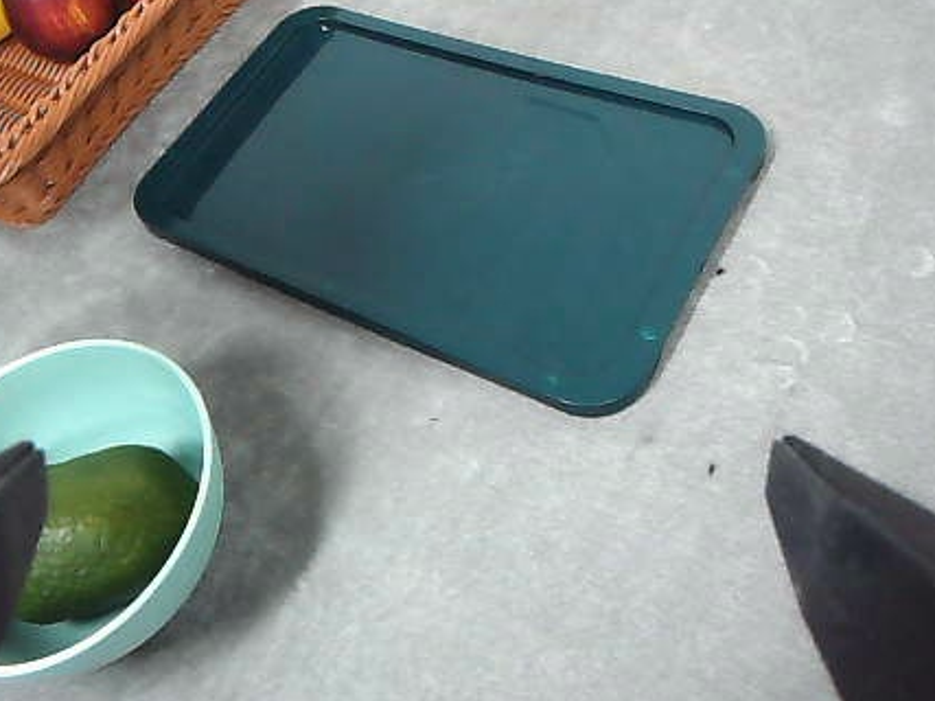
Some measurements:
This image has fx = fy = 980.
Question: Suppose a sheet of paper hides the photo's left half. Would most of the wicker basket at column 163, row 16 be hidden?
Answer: yes

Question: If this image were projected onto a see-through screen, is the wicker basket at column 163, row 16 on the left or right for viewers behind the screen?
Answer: right

